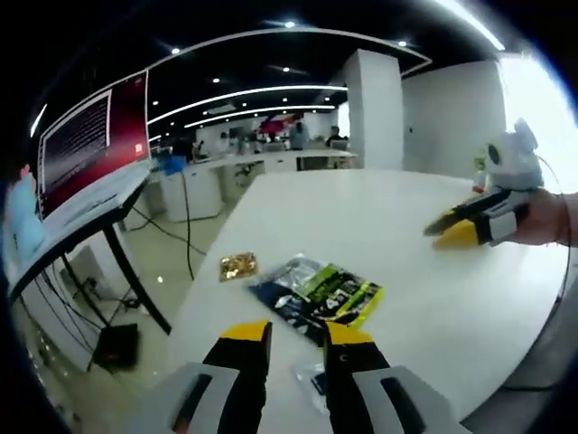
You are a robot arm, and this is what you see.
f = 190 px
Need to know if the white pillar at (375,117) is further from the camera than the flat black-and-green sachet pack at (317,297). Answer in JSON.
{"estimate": true}

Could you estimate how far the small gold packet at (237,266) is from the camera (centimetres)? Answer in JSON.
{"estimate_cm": 30.8}

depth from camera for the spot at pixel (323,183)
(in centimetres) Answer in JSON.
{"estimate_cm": 79.4}

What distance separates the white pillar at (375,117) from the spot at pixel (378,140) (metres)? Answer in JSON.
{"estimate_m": 0.352}

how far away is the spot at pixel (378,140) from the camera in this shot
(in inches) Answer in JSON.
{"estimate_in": 94.3}

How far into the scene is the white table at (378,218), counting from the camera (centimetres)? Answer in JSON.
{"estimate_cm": 44.3}

